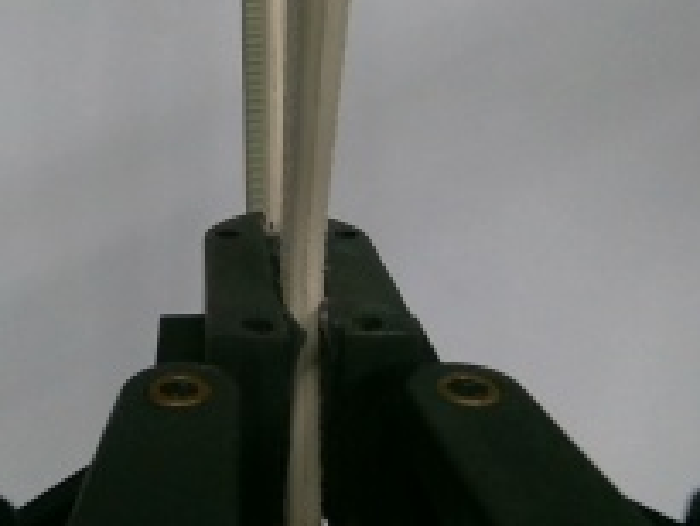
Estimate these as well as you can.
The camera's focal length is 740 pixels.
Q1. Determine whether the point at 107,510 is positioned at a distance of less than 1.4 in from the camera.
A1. nope

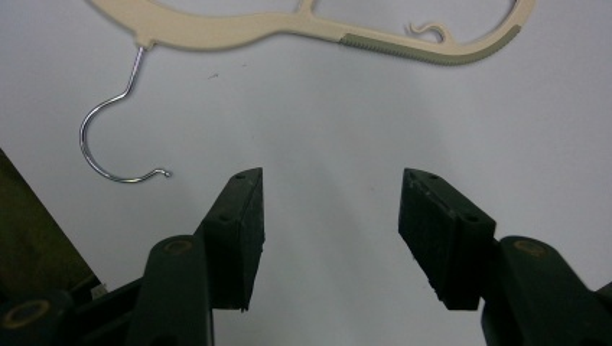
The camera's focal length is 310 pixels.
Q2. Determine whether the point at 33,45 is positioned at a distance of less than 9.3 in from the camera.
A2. yep

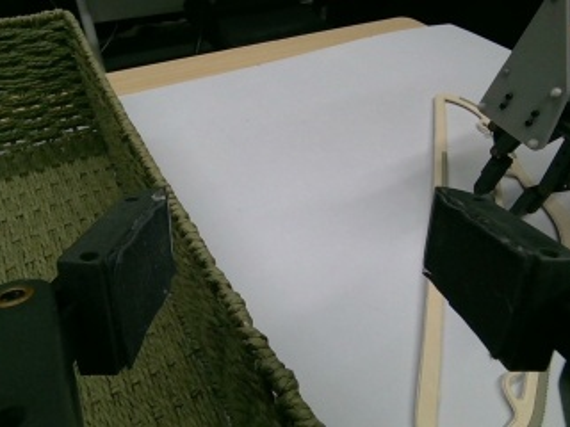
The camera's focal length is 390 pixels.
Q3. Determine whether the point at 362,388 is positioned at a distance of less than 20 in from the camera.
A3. yep

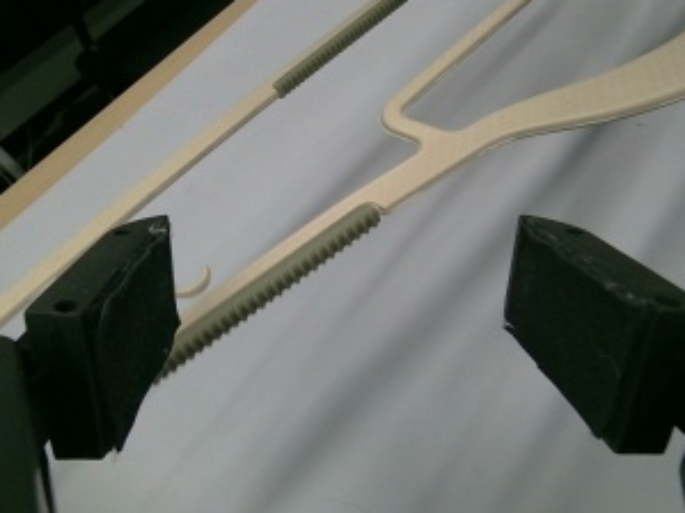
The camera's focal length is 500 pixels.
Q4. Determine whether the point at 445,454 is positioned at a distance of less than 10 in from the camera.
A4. yep

